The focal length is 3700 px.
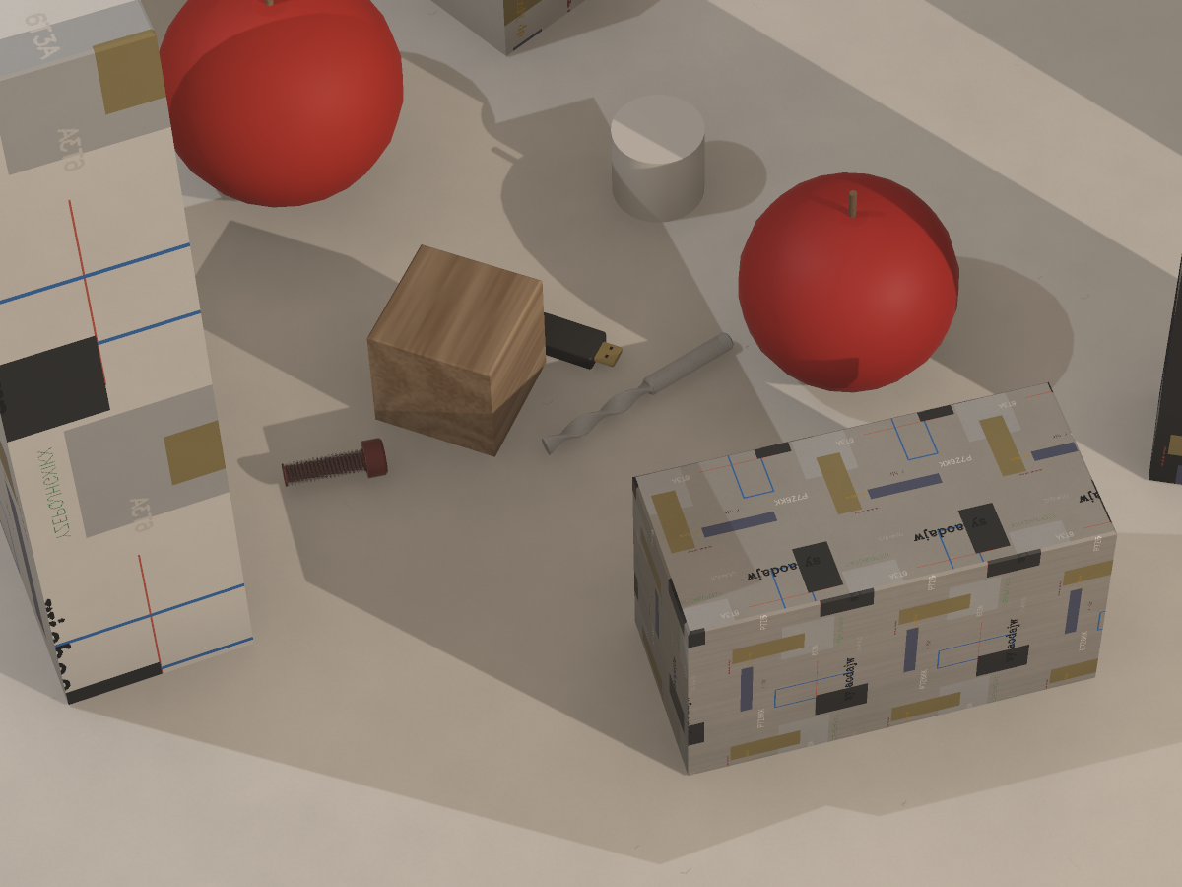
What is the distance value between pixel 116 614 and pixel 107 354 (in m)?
0.119

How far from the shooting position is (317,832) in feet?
3.676

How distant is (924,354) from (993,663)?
0.118 m

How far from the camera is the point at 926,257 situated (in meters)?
1.181

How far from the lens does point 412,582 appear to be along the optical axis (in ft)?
3.862

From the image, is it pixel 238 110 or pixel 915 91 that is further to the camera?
pixel 915 91

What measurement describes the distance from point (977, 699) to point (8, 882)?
0.985ft

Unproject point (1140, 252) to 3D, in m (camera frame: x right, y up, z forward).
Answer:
(0.186, 0.065, 1.256)

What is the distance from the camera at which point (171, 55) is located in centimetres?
123.6

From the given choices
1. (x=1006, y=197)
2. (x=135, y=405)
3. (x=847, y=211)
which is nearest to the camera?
(x=135, y=405)

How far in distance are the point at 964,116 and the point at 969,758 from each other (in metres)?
0.268

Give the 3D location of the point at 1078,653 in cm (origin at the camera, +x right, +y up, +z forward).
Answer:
(14.9, -6.5, 113.5)

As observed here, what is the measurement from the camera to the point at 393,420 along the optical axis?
3.982ft

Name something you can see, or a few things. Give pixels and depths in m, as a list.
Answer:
- plug (577, 343): 1.229 m

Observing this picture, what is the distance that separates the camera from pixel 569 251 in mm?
1262

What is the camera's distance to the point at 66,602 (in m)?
1.111

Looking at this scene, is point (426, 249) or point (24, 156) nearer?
point (24, 156)

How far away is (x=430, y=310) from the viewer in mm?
1190
